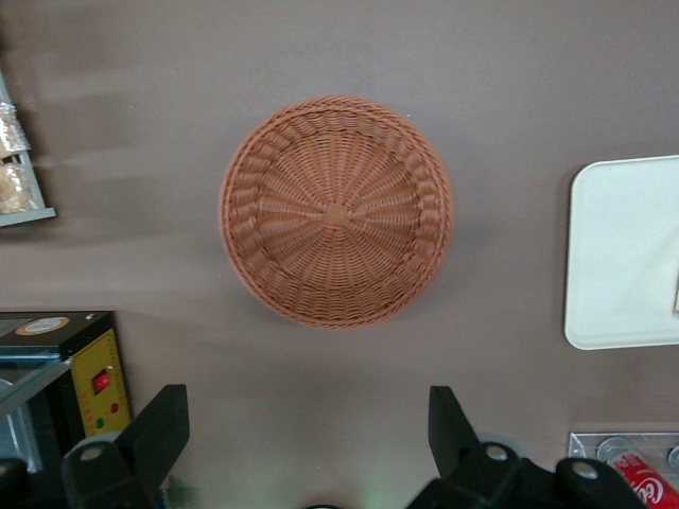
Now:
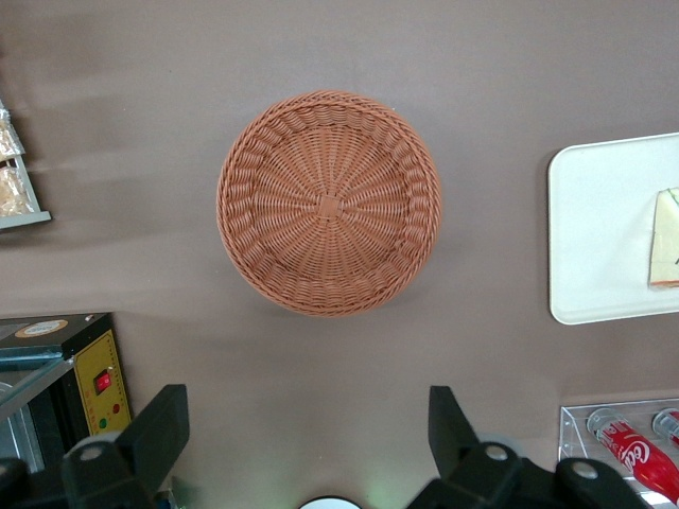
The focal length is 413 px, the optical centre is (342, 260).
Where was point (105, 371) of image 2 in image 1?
[104, 371]
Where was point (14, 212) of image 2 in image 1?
[17, 209]
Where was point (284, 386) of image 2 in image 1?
[284, 394]
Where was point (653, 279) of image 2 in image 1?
[677, 307]
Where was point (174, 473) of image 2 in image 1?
[172, 473]
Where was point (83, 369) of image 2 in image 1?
[80, 370]
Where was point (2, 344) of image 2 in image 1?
[3, 341]
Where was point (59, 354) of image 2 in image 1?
[57, 355]
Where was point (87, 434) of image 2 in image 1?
[83, 435]
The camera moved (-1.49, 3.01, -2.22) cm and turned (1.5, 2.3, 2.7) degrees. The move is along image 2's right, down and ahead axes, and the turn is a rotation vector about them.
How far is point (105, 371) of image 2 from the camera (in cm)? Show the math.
Match in image 1: (104, 371)
Lens distortion: small
Corrected for the turn = (104, 371) rotated by (-1.5, -2.3, -2.7) degrees = (85, 397)
Shift in y = 397 - 371 = 26 px
Pixels from centre = 397 - 260 = 137 px
Depth = (focal length * move down - pixels from centre * move ahead) / shift = (413 * 3.01 - 137 * (-2.22)) / 26 = (1243.13 - (-304.14)) / 26 = 1547.27 / 26 = 59.5 cm
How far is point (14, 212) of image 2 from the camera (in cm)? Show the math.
Match in image 1: (17, 209)
Lens distortion: small
Corrected for the turn = (17, 209) rotated by (-1.5, -2.3, -2.7) degrees = (-12, 235)
Shift in x = -12 - 14 = -26 px
Pixels from centre = -12 - 342 = -354 px
Depth = (focal length * move right - pixels from centre * move ahead) / shift = (413 * (-1.49) - (-354) * (-2.22)) / (-26) = (-615.37 - 785.88) / (-26) = -1401.25 / (-26) = 53.9 cm
